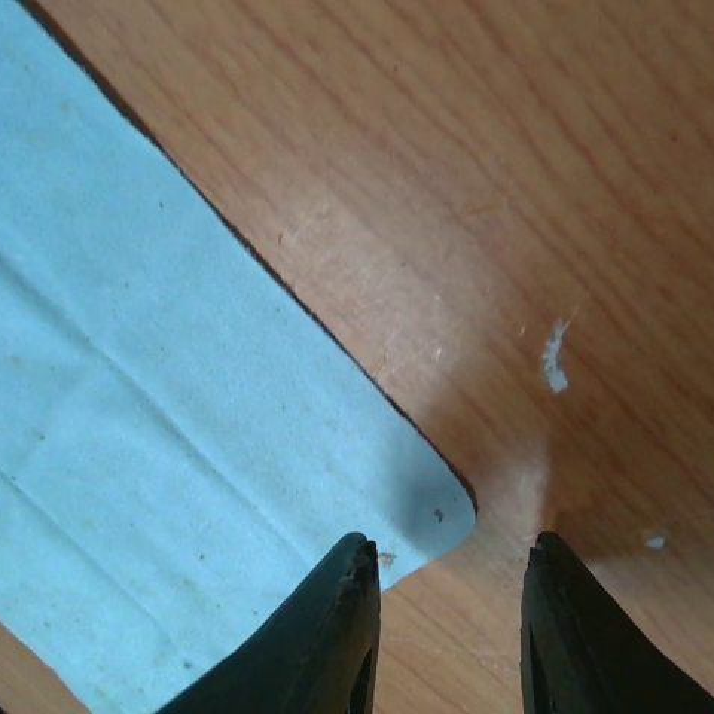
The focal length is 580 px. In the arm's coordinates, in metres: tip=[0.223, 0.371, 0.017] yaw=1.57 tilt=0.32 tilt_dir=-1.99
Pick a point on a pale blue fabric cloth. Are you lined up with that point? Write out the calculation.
Pale blue fabric cloth: pixel (179, 442)
Where the gripper would land: (459, 532)
Error right in the picture ~ -0.055 m
Error up in the picture ~ 0.010 m
Picture right, in the arm's axes = (cos(yaw), sin(yaw)) = (cos(1.57), sin(1.57)) = (0.001, 1.000)
Picture up, in the arm's axes = (-sin(yaw), cos(yaw)) = (-1.000, 0.001)
Move = error right * picture right + error up * picture up = -0.055 * (0.001, 1.000) + 0.010 * (-1.000, 0.001) = (-0.010, -0.055) m
Target = tip + move = (0.223, 0.371) + (-0.010, -0.055) = (0.213, 0.316) m
Length of the move = sqrt((-0.010)**2 + (-0.055)**2) = 0.056 m
Lined up (within 0.02 m)? 0.056 >= 0.02, so no
